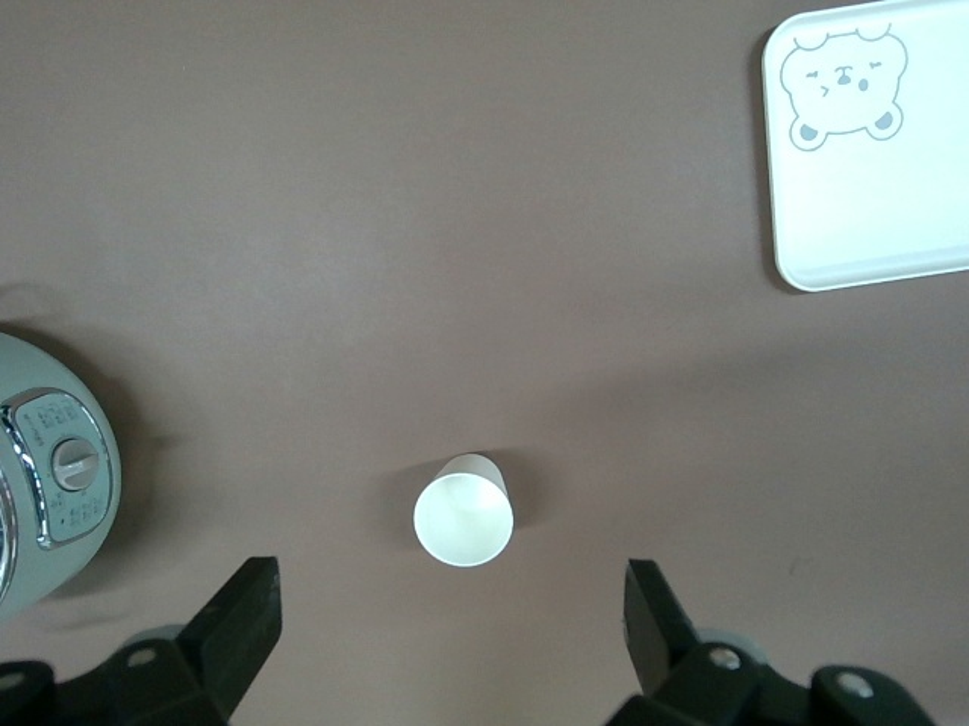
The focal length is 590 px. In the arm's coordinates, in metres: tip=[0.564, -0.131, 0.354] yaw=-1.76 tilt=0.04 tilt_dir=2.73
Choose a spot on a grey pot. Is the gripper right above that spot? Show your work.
Grey pot: at (47, 484)
Spot straight below the gripper: (481, 390)
Offset right in the picture ≈ -0.315 m
Offset up in the picture ≈ -0.048 m
Picture right, in the arm's axes = (cos(yaw), sin(yaw)) = (cos(-1.76), sin(-1.76)) = (-0.188, -0.982)
Picture up, in the arm's axes = (-sin(yaw), cos(yaw)) = (0.982, -0.188)
Move = offset right · picture right + offset up · picture up = -0.315 · (-0.188, -0.982) + (-0.048) · (0.982, -0.188) = (0.012, 0.318) m
New position = tip + move = (0.564, -0.131) + (0.012, 0.318) = (0.576, 0.187) m
Length of the move = √(0.012² + 0.318²) = 0.318 m
Lined up (within 0.02 m)? 0.318 ≥ 0.02, so no
